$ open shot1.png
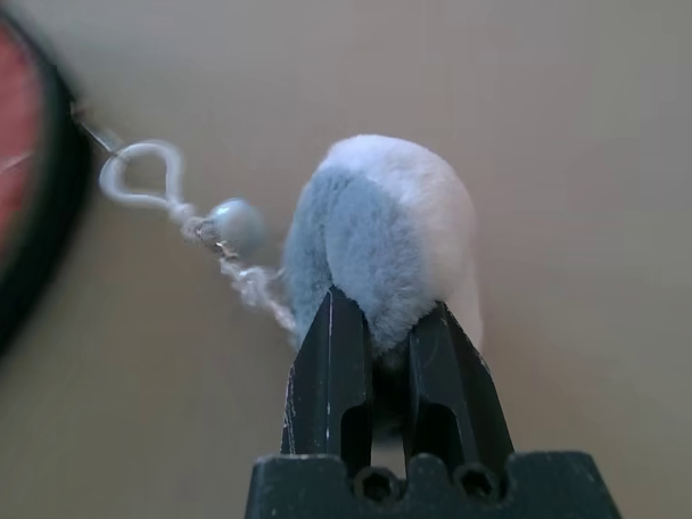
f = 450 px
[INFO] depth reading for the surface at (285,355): 0.149 m
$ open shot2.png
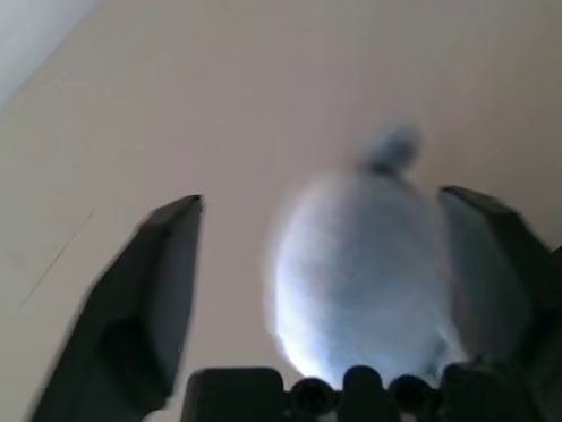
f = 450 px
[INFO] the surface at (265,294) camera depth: 0.229 m
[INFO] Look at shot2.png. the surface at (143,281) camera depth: 0.085 m
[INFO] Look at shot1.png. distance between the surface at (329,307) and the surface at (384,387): 0.022 m
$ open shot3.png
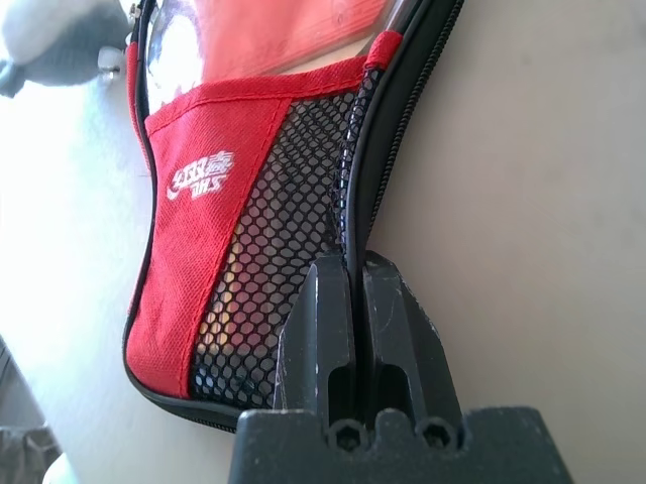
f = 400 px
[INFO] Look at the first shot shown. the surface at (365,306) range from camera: 0.101 m
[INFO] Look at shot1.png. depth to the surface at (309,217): 0.121 m
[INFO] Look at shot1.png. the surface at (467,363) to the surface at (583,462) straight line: 0.029 m
